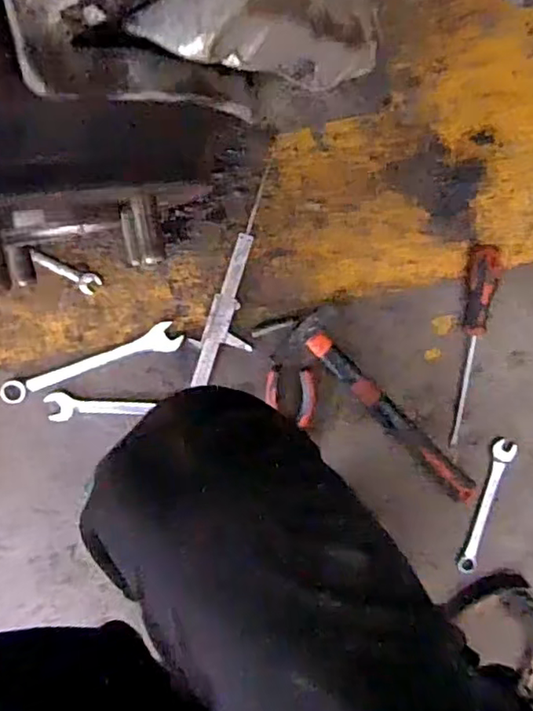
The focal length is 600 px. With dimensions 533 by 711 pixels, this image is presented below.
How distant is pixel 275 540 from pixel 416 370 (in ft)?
1.186

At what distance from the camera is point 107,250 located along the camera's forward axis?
0.660 m

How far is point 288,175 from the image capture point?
0.650 metres

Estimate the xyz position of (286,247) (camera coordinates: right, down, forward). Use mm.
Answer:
(23, -122, 664)

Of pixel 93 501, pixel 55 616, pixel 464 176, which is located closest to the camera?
pixel 93 501

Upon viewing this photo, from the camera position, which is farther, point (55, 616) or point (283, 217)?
point (55, 616)

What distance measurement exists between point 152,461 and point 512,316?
49.5cm

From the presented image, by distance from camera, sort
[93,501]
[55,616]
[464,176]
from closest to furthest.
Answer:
[93,501]
[464,176]
[55,616]

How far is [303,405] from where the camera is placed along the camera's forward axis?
0.684 m

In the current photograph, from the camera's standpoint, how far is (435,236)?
2.182 feet

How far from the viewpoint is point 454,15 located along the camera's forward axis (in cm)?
61.4

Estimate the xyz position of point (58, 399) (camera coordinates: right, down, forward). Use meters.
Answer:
(-0.232, 0.049, 0.685)

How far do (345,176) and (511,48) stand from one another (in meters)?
0.227

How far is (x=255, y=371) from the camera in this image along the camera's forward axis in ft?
2.225

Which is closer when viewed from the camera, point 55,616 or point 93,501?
point 93,501

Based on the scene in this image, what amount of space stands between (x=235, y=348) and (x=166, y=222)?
15.8 centimetres

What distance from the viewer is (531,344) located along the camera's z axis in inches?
27.09

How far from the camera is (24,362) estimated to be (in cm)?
68.3

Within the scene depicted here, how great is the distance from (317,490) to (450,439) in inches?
13.85

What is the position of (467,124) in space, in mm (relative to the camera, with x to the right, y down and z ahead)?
(224, -257, 639)

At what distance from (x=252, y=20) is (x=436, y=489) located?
0.638 meters

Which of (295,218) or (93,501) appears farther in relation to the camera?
(295,218)

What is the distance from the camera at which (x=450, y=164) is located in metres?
0.648
